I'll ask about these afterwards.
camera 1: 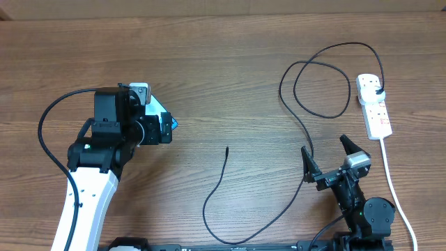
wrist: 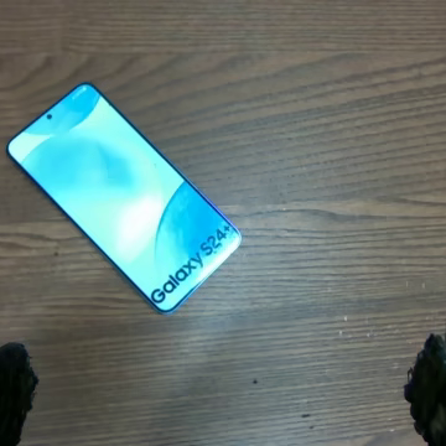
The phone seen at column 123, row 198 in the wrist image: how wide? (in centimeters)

Roughly 7.2 centimetres.

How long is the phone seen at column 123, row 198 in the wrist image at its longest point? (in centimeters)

Roughly 15.6 centimetres.

